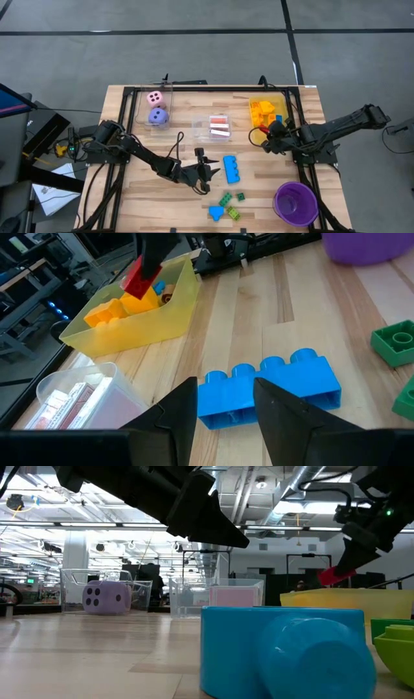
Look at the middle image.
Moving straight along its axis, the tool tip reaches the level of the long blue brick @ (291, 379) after 0.07 meters.
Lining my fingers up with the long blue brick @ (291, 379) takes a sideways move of 0.07 meters right.
